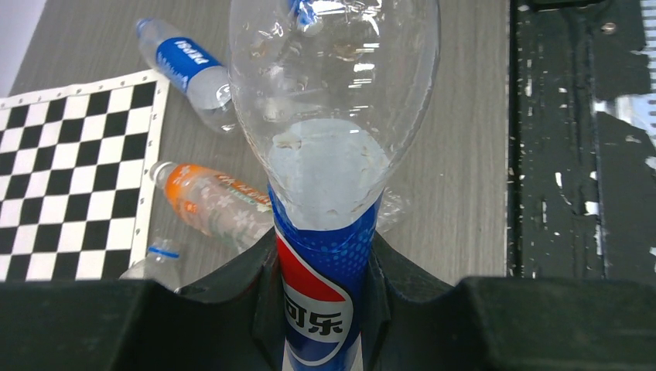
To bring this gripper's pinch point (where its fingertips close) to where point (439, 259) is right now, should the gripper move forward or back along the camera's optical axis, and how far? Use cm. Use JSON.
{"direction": "forward", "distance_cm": 15.3}

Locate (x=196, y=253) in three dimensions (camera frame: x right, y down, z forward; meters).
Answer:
(-0.143, 0.073, 0.363)

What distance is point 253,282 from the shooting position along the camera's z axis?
0.08 metres

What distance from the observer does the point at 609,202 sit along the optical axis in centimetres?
27.8

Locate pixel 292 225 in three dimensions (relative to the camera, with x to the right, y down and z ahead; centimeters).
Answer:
(-0.9, 1.0, 8.5)

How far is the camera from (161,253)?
32.6 centimetres

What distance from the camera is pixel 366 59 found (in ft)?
0.25

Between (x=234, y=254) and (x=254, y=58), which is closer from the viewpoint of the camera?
(x=254, y=58)

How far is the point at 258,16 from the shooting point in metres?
0.08

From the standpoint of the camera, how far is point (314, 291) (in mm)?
93

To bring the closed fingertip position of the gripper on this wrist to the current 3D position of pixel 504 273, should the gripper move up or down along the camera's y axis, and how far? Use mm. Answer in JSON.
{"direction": "down", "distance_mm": 57}

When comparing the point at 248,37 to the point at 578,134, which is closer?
the point at 248,37

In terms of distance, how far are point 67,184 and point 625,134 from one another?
2.029ft

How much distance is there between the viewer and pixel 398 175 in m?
0.33

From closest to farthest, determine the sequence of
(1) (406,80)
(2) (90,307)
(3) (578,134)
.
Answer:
(2) (90,307)
(1) (406,80)
(3) (578,134)

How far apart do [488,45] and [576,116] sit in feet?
0.36

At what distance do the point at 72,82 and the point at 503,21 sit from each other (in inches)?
22.70

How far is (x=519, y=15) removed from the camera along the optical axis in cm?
34.5

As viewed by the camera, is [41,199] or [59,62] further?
[59,62]

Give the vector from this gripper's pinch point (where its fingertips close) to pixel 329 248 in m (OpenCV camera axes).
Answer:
(0.004, -0.003, -0.064)

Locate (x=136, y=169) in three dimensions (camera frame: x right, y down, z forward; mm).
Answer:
(-237, -21, 412)

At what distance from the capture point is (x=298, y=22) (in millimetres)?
77

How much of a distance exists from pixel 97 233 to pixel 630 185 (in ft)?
1.81

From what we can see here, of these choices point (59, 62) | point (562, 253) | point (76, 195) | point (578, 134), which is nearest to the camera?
point (562, 253)

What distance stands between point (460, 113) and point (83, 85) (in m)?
0.51

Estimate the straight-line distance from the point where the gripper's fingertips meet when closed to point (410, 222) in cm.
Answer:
18.7

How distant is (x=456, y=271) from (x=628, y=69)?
243 millimetres
